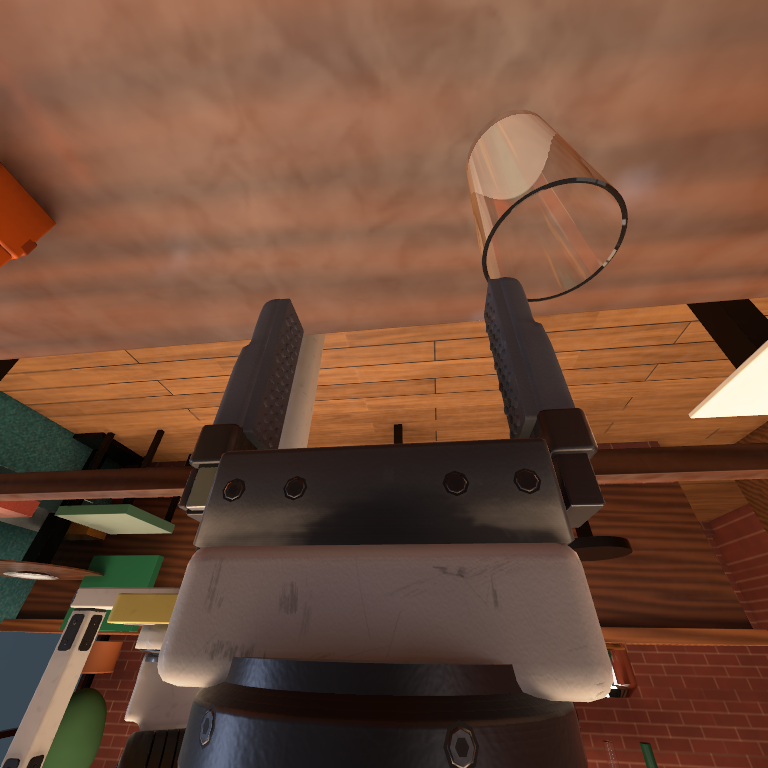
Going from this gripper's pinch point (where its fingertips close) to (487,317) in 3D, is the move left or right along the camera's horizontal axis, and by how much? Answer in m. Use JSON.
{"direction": "right", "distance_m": 0.034}

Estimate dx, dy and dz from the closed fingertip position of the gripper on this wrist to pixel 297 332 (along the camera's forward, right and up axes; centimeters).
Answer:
(0.3, -3.4, -0.9)

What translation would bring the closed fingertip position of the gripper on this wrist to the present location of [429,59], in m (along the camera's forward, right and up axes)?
(0.053, 0.022, 0.140)

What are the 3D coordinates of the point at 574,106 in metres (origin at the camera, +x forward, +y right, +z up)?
(0.195, 0.107, 0.156)

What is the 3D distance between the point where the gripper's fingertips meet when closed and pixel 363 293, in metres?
0.182

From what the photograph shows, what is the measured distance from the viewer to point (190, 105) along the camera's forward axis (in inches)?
7.76

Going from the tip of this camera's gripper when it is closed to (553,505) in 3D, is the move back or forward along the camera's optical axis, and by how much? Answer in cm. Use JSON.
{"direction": "back", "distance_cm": 6.6}

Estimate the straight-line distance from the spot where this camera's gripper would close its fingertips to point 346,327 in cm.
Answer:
21.1

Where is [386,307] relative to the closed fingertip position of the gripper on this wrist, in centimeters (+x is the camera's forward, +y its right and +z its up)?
(18.6, 0.0, 4.1)

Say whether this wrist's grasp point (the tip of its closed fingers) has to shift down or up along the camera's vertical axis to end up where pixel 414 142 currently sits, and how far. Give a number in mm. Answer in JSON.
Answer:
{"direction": "up", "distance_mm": 118}

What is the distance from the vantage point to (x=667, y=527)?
6.197 feet

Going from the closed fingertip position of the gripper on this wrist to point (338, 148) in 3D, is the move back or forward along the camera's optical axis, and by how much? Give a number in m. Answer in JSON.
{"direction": "forward", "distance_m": 0.086}

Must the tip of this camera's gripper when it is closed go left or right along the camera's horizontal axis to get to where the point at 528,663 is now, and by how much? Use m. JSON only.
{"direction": "right", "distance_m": 0.018}

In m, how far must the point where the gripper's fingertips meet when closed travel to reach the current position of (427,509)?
0.082

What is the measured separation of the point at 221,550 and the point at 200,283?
0.945 ft

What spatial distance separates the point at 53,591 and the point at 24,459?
863 millimetres

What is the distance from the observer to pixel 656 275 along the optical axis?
281 mm

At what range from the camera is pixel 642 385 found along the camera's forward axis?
1.696 m

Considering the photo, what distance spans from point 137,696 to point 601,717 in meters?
3.906

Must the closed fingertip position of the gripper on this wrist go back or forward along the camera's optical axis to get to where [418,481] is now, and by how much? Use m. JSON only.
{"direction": "back", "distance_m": 0.061}
